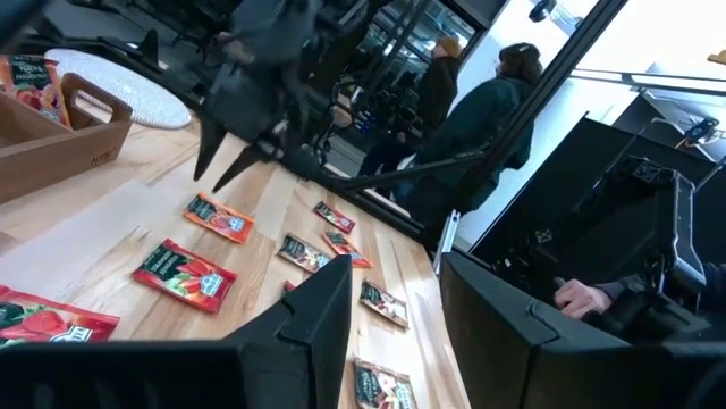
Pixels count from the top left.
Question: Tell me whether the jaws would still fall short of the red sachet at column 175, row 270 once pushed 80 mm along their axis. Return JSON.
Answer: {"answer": true}

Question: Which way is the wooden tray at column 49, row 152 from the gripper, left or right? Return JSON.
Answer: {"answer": "left"}

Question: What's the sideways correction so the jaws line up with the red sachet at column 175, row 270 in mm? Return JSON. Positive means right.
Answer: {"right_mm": -180}

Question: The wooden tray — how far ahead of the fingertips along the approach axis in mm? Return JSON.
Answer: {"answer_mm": 200}

